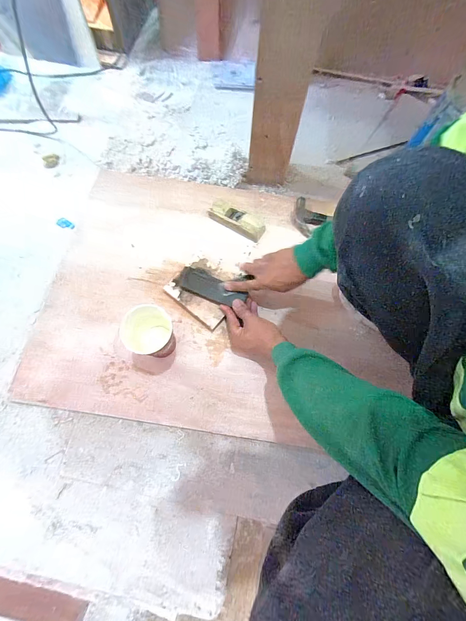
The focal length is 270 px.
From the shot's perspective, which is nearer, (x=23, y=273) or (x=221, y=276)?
(x=221, y=276)

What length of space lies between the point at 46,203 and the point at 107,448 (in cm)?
64.2

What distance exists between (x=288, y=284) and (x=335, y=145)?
653mm

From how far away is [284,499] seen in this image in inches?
20.22

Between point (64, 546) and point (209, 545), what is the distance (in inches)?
10.30

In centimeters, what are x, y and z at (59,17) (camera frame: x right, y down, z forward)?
(-52.7, -88.7, 81.5)

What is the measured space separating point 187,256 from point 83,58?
851 mm

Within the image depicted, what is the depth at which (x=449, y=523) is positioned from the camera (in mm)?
194

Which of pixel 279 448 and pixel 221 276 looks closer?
pixel 279 448

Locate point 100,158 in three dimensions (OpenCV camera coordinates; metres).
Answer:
(-0.386, -0.442, 0.784)

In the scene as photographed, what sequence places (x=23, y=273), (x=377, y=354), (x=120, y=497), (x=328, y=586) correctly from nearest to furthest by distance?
(x=328, y=586), (x=120, y=497), (x=377, y=354), (x=23, y=273)

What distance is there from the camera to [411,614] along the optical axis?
189 millimetres

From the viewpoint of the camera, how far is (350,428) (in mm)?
320

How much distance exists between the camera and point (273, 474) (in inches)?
20.89

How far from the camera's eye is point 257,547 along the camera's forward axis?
48.6cm

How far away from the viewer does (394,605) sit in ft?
0.64

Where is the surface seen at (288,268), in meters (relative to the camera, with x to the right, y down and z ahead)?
(0.108, -0.082, 0.519)

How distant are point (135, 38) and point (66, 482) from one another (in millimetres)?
1323

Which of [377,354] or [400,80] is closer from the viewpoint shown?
[377,354]

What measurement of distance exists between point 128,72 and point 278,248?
0.87m

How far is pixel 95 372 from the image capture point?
56.2cm

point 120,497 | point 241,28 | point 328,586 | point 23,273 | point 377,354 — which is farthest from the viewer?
point 241,28

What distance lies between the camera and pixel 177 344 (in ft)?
1.92
